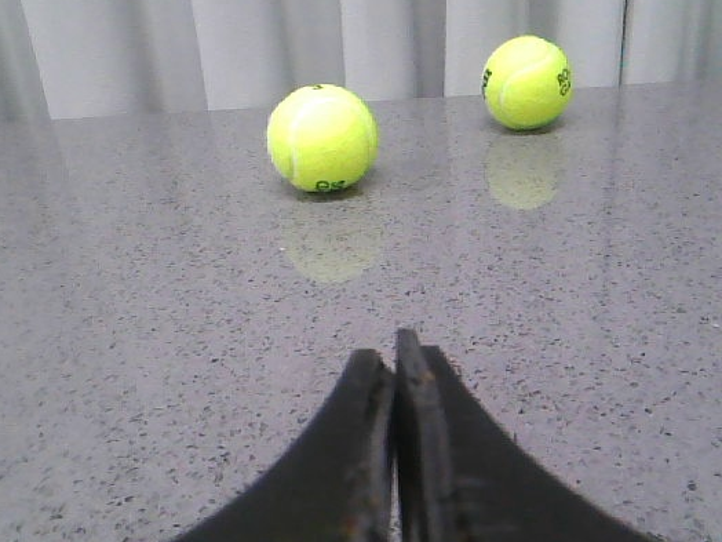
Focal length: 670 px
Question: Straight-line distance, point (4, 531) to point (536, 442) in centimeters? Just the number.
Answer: 16.7

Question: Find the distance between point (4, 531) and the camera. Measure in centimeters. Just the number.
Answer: 21.5

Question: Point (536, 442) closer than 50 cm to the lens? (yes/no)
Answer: Yes.

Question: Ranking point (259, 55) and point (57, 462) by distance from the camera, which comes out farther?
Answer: point (259, 55)

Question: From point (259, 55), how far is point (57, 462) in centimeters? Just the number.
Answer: 49.7

